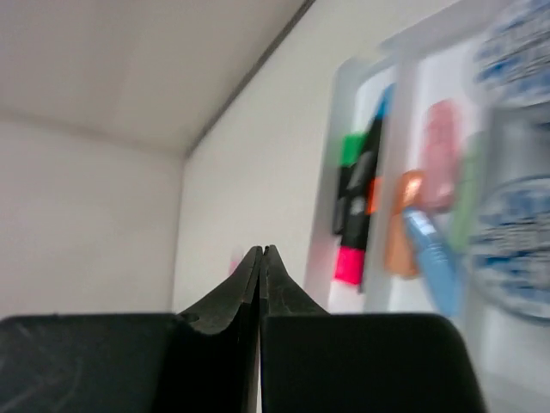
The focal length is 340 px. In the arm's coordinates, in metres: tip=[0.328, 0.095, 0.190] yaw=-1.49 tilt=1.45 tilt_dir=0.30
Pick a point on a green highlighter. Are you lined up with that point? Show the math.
Green highlighter: at (467, 191)
Going straight down, the gripper lands at: (472, 287)
Gap right in the picture ≈ 0.012 m
Gap up in the picture ≈ 0.065 m
Picture right, in the arm's axes = (cos(yaw), sin(yaw)) = (cos(-1.49), sin(-1.49)) = (0.081, -0.997)
Picture up, in the arm's axes = (-sin(yaw), cos(yaw)) = (0.997, 0.081)
Move = gap right × picture right + gap up × picture up = 0.012 × (0.081, -0.997) + 0.065 × (0.997, 0.081) = (0.066, -0.007) m
Goal = tip + move = (0.328, 0.095) + (0.066, -0.007) = (0.394, 0.088) m
Length of the move = √(0.066² + (-0.007)²) = 0.066 m
Lined up (within 0.02 m)? 0.066 ≥ 0.02, so no
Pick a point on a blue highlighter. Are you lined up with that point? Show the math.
Blue highlighter: at (436, 260)
Going straight down, the gripper lands at: (472, 287)
Gap right in the picture ≈ -0.018 m
Gap up in the picture ≈ 0.023 m
Picture right, in the arm's axes = (cos(yaw), sin(yaw)) = (cos(-1.49), sin(-1.49)) = (0.081, -0.997)
Picture up, in the arm's axes = (-sin(yaw), cos(yaw)) = (0.997, 0.081)
Move = gap right × picture right + gap up × picture up = -0.018 × (0.081, -0.997) + 0.023 × (0.997, 0.081) = (0.021, 0.020) m
Goal = tip + move = (0.328, 0.095) + (0.021, 0.020) = (0.349, 0.115) m
Length of the move = √(0.021² + 0.020²) = 0.029 m
Lined up (within 0.02 m)? 0.029 ≥ 0.02, so no
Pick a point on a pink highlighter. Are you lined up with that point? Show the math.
Pink highlighter: at (440, 155)
Going straight down, the gripper lands at: (472, 287)
Gap right in the picture ≈ 0.002 m
Gap up in the picture ≈ 0.101 m
Picture right, in the arm's axes = (cos(yaw), sin(yaw)) = (cos(-1.49), sin(-1.49)) = (0.081, -0.997)
Picture up, in the arm's axes = (-sin(yaw), cos(yaw)) = (0.997, 0.081)
Move = gap right × picture right + gap up × picture up = 0.002 × (0.081, -0.997) + 0.101 × (0.997, 0.081) = (0.101, 0.006) m
Goal = tip + move = (0.328, 0.095) + (0.101, 0.006) = (0.429, 0.101) m
Length of the move = √(0.101² + 0.006²) = 0.101 m
Lined up (within 0.02 m)? 0.101 ≥ 0.02, so no
